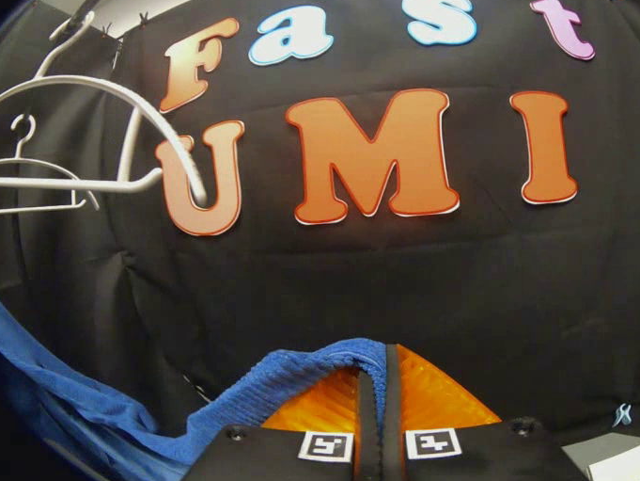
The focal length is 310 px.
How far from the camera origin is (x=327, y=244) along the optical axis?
68.1 centimetres

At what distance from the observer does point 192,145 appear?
0.74 m

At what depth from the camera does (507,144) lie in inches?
21.25

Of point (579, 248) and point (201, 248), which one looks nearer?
point (579, 248)

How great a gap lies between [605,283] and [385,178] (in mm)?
685

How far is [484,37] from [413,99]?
303 millimetres

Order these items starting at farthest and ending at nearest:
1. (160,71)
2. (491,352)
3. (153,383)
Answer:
(153,383) → (160,71) → (491,352)

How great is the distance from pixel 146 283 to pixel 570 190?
1269 millimetres

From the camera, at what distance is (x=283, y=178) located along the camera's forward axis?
2.239ft

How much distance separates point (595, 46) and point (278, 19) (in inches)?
37.52

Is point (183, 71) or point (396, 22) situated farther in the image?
point (183, 71)

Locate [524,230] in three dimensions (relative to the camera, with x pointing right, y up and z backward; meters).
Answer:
(0.458, 0.019, -0.564)

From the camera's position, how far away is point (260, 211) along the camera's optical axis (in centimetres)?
71.2

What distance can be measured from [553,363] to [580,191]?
563 mm

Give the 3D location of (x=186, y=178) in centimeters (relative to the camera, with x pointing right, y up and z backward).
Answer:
(-37.3, 18.2, -75.7)

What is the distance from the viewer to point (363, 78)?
60.3cm

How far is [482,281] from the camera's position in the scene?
0.61m

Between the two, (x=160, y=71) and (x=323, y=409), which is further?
(x=160, y=71)

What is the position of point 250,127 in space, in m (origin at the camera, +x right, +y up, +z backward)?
(-0.182, 0.309, -0.685)

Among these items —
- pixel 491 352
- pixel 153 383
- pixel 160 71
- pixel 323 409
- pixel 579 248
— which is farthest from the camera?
pixel 153 383

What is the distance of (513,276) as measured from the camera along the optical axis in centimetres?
59.0

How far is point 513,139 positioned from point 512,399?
0.85 meters

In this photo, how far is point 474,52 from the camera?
52.1 cm
